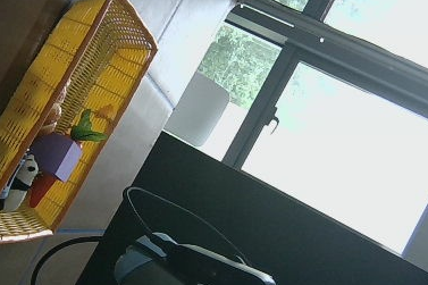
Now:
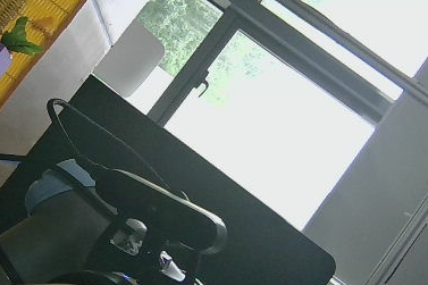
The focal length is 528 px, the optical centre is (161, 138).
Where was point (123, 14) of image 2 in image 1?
[178, 80]
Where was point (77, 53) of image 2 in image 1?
[142, 124]
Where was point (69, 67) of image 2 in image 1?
[137, 137]
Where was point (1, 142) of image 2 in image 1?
[86, 215]
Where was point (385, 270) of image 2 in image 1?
out of view
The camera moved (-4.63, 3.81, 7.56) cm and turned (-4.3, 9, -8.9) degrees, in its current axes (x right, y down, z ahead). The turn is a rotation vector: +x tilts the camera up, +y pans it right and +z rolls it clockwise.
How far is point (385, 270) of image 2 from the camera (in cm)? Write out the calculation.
Match in image 1: out of view, so can't triangulate
Depth by eye: about 135.8 cm
